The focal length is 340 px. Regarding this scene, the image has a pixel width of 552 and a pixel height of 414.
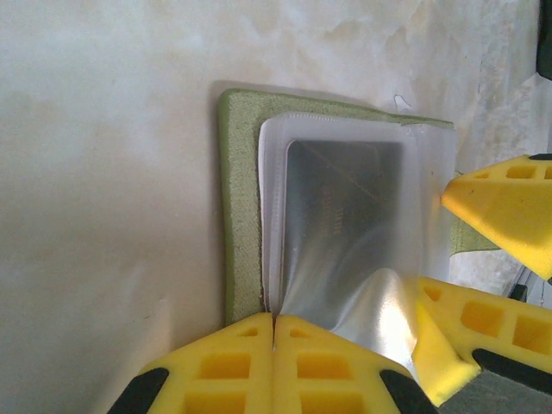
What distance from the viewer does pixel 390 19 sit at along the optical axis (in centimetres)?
13.2

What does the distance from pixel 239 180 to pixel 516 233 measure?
0.135 metres

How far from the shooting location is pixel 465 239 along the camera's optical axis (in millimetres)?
216

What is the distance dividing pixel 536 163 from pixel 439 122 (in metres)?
0.045

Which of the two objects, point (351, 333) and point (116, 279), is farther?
point (351, 333)

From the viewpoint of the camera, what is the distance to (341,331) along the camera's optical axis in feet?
0.364

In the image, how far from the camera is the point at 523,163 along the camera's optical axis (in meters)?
0.150

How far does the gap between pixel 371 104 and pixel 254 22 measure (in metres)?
0.061

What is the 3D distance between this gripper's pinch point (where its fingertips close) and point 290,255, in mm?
22

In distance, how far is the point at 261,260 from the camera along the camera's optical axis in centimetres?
9.0

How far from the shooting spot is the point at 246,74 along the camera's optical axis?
8.6cm

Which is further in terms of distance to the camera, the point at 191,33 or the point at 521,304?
the point at 521,304

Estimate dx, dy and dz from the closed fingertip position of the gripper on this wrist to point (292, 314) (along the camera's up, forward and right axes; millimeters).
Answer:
(4, 3, 6)

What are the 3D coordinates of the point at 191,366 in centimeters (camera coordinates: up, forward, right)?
(-3.0, 6.5, -1.5)

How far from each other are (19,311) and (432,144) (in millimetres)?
163

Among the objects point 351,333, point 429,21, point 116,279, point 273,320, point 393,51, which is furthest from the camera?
point 429,21

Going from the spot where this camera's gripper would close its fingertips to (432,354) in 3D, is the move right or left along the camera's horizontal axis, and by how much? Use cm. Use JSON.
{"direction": "right", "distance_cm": 4.9}

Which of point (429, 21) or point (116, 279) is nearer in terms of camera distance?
point (116, 279)

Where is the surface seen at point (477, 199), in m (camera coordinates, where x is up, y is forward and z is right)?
(0.005, 0.153, 0.094)

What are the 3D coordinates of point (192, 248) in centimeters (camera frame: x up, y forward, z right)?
(-0.9, 8.0, -1.8)

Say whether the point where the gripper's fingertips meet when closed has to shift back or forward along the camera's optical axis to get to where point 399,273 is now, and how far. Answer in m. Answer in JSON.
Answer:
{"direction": "forward", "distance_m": 0.038}

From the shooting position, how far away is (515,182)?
141mm

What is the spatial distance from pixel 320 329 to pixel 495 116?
0.841ft

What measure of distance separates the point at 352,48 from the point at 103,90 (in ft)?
0.285

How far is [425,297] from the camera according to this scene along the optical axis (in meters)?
0.112

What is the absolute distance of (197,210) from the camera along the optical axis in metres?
0.080

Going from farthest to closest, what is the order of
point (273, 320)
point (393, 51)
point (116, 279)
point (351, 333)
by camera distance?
point (393, 51), point (351, 333), point (273, 320), point (116, 279)
